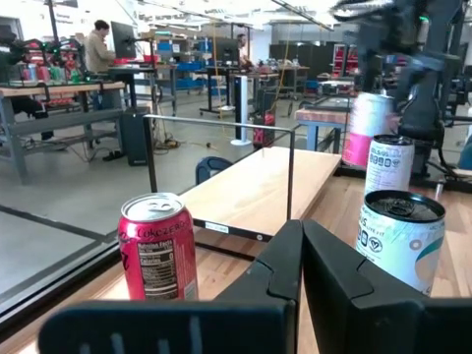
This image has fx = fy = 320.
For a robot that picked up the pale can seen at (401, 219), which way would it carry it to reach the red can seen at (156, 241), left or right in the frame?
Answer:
left
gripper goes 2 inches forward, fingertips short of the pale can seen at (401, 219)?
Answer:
Yes
